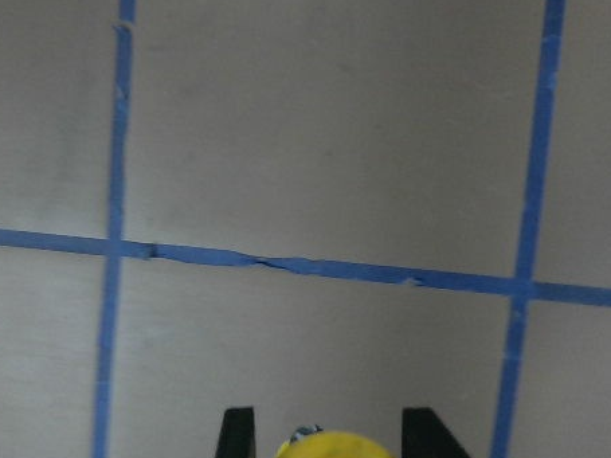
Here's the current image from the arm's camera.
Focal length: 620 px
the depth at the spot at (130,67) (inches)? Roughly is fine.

I'd estimate 14 in.

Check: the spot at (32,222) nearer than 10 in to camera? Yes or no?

no

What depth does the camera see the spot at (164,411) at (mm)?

About 380 mm.

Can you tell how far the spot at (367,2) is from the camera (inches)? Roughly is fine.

Approximately 13 in.

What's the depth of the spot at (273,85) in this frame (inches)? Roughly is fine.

The spot at (273,85) sits about 14 in away.

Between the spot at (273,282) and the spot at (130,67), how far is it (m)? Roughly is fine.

My estimate is 0.15 m.

